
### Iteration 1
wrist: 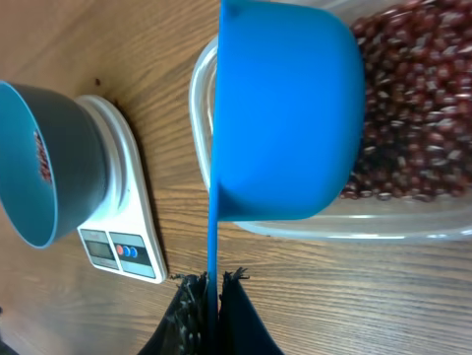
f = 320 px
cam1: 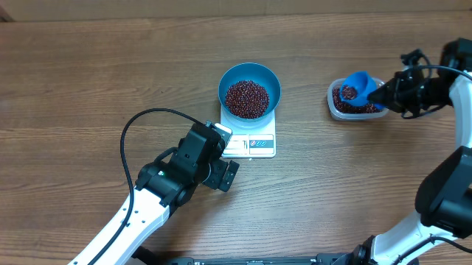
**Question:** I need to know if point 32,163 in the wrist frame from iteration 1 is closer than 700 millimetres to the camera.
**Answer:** Yes

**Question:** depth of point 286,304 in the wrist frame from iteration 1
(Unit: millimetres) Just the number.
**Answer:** 273


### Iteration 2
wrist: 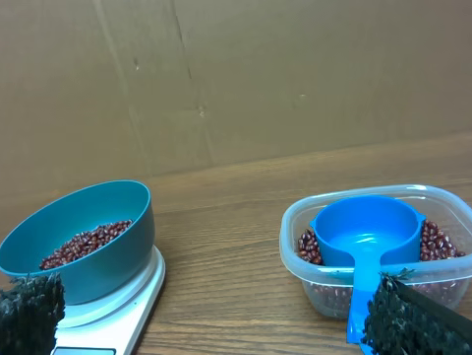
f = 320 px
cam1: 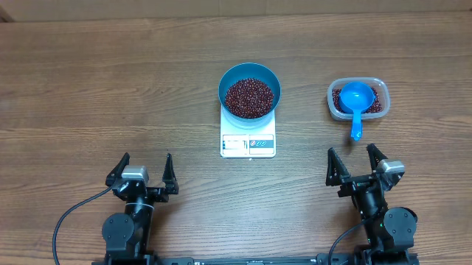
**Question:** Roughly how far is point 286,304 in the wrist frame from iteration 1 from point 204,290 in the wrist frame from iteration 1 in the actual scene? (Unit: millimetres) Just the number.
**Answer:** 215

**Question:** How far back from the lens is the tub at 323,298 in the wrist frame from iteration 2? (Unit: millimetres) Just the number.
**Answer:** 269

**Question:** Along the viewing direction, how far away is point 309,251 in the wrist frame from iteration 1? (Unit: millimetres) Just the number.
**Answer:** 250

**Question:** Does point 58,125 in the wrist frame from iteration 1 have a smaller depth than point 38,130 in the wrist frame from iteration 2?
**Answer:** Yes

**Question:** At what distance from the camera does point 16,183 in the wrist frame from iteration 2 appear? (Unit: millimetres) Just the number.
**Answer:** 737

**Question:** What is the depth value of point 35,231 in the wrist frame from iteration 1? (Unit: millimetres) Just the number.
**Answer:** 341

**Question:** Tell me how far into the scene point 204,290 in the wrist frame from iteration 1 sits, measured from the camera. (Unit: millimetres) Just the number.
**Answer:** 80

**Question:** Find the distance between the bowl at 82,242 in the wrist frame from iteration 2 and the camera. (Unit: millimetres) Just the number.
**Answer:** 382

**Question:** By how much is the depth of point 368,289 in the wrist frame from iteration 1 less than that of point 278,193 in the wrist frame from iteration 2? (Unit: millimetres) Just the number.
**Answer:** 276

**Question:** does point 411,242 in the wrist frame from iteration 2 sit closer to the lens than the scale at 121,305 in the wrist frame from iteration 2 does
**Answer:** Yes

